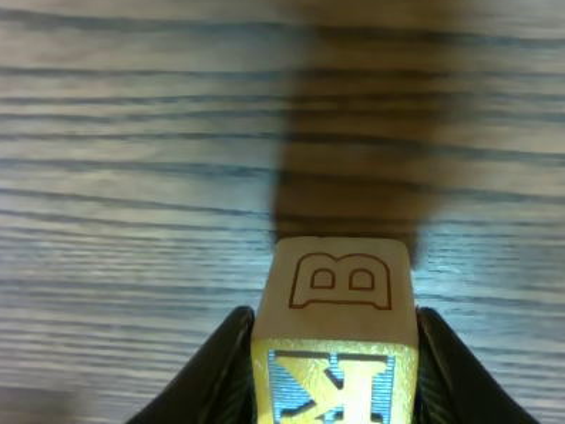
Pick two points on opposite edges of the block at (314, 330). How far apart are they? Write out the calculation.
Physical span ~ 3.0 cm
Endpoints: (254, 330), (416, 330)
Apparent span = 416 - 254 = 162 px
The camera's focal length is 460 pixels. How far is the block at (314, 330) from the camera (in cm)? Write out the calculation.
Depth = focal length * physical span / apparent span = 460 * 3.0 / 162 = 8.5 cm
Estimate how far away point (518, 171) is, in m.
0.096
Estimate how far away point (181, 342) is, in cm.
12.7
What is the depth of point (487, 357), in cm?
12.0
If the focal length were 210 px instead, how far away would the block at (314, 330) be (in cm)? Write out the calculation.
Depth = focal length * physical span / apparent span = 210 * 3.0 / 162 = 3.9 cm
